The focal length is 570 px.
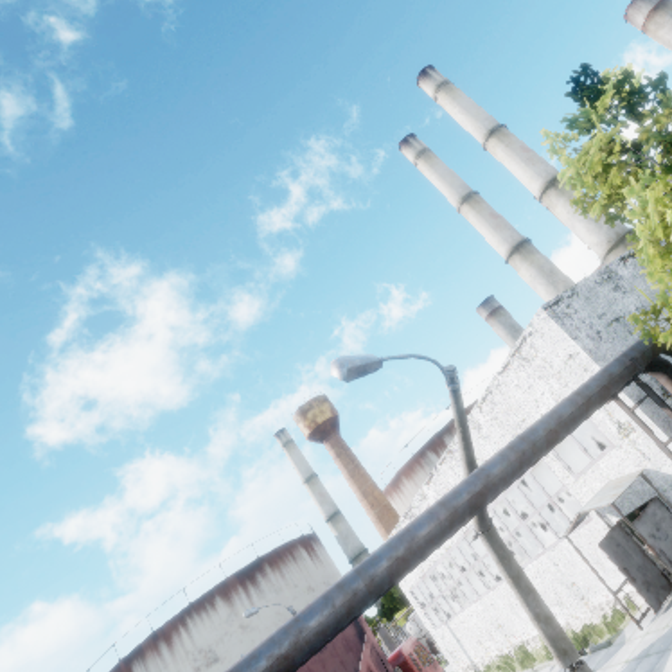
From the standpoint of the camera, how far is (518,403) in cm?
1938

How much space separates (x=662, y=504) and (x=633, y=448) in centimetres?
166

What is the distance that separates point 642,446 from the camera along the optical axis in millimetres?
15459

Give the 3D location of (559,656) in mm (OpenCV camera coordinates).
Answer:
(4713, 6443, 12513)

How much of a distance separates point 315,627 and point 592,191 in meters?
9.45

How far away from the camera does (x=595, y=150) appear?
1071 cm

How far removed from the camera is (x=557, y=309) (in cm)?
1640

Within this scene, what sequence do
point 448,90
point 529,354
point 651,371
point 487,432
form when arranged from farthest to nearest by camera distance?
point 448,90 → point 487,432 → point 529,354 → point 651,371

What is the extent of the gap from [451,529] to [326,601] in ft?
8.02

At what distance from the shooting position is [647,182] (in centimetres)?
1063

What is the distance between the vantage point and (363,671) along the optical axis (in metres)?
17.4

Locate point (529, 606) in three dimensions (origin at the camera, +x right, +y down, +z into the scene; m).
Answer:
(4.19, 5.56, 12.76)

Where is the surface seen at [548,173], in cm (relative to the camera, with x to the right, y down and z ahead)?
(1505, -1145, 3741)

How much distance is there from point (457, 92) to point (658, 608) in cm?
3661

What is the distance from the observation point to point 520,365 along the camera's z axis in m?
18.4

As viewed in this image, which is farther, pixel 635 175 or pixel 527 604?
pixel 527 604

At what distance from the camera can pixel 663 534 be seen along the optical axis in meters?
15.4

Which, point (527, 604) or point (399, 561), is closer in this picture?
point (399, 561)

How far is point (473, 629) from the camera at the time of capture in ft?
101

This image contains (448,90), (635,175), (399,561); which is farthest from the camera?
(448,90)

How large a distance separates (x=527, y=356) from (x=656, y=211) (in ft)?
25.6

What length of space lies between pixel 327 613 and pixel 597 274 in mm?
12926
